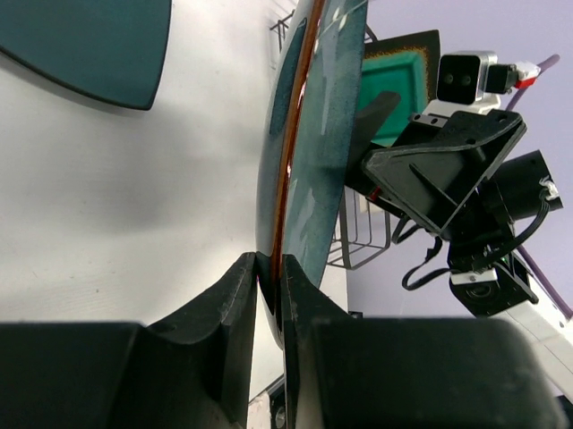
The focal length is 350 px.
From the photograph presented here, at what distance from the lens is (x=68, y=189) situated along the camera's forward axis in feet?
0.884

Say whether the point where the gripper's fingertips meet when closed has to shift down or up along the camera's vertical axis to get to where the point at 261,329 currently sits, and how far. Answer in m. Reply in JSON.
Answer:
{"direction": "down", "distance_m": 0.136}

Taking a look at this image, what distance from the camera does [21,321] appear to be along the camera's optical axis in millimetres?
238

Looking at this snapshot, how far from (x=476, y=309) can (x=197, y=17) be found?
17.31 inches

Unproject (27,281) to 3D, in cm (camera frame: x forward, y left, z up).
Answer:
(24.3, 18.0, -4.4)

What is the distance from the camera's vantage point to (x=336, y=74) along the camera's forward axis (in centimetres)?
17.9

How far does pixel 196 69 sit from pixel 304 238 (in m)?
0.290

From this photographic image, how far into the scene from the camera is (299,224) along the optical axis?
0.636 feet

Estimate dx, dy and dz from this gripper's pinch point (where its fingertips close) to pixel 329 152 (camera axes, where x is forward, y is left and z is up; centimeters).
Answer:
(4.6, -3.1, 5.5)

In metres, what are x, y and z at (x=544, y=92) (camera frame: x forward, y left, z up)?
(0.649, -0.493, 0.240)

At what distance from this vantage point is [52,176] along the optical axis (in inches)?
10.24

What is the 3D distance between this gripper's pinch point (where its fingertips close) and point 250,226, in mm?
331

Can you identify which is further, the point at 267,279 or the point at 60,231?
the point at 60,231

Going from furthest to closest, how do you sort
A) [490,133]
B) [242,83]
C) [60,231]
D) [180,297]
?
[242,83], [180,297], [60,231], [490,133]

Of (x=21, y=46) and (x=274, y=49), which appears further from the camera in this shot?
(x=274, y=49)

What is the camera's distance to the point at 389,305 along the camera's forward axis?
2.658ft

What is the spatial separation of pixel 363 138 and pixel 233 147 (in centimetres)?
18.9

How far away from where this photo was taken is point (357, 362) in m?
0.032

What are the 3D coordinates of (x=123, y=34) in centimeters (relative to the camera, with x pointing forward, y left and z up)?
(29.3, 13.5, 15.8)

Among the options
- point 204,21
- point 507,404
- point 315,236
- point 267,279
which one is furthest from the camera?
point 204,21

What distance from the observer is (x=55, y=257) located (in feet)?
0.853

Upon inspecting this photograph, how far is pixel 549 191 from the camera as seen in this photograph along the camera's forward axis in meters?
0.294

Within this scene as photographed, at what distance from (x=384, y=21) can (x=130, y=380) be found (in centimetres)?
92.2

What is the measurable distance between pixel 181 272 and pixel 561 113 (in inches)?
28.48

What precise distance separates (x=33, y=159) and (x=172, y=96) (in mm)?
157

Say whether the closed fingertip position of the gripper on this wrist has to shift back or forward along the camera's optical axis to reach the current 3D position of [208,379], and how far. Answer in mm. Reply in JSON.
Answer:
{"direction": "back", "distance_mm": 94}

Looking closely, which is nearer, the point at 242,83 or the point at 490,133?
the point at 490,133
